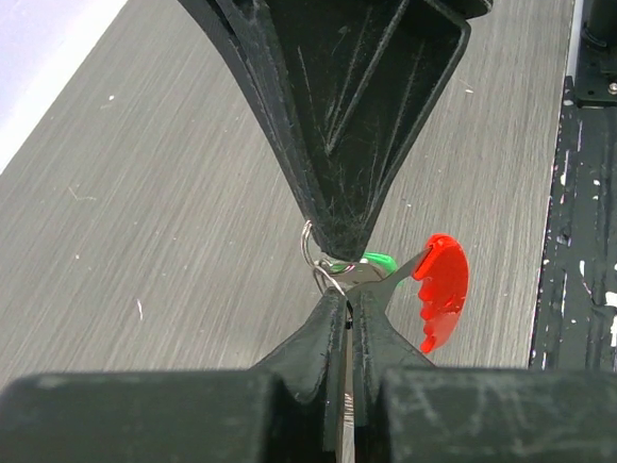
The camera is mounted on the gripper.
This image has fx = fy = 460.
Input: Which one's nearer, the spot at (597, 78) or the spot at (168, 149)?
Output: The spot at (597, 78) is in front.
Input: Using depth, how far is the spot at (397, 86) from the spot at (86, 351) (cm)? Round it.
Output: Approximately 46 cm.
Input: nearer the camera? the spot at (264, 171) or the spot at (114, 48)
Output: The closer one is the spot at (264, 171).
Input: Estimate the distance between the camera and the spot at (61, 39). Measure in cm. Round it.
Output: It's about 77 cm away.
Input: Given the spot at (86, 351) and the spot at (397, 86), return the one closer to the camera.
Output: I'd say the spot at (397, 86).
